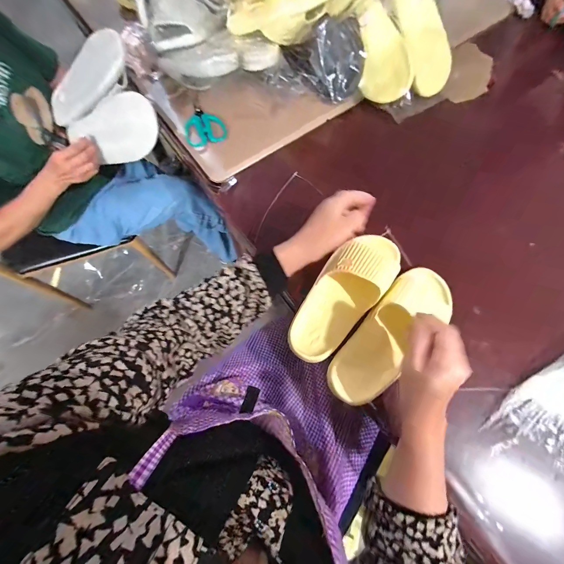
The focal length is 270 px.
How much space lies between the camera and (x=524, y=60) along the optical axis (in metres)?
0.770

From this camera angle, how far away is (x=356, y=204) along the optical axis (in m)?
0.390

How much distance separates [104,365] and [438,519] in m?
0.378

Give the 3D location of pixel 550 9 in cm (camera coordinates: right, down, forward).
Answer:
(64.4, -65.5, 65.7)

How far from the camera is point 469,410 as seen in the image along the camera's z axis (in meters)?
0.418

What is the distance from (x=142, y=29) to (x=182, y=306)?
2.319 ft

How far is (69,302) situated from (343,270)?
5.123ft

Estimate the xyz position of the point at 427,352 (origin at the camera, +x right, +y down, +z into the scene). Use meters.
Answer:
(0.168, 0.081, 0.316)

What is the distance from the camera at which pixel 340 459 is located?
533mm

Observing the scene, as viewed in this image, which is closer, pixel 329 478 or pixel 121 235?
pixel 329 478

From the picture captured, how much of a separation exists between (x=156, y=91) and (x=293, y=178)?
1.306 ft

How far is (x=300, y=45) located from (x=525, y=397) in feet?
2.447

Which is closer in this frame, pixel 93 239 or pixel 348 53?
pixel 348 53

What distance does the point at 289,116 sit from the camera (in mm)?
607

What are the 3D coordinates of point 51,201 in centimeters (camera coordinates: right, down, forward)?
(-53.7, -18.9, 63.7)

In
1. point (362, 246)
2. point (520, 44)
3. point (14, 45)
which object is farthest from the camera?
point (520, 44)

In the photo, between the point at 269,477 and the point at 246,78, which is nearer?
the point at 269,477

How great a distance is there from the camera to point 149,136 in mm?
540

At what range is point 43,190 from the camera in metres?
0.604

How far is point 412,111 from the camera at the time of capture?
1.913ft

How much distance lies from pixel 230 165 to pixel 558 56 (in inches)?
37.03

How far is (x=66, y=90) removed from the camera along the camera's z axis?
581 mm

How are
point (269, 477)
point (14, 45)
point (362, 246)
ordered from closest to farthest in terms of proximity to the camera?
point (269, 477) < point (362, 246) < point (14, 45)
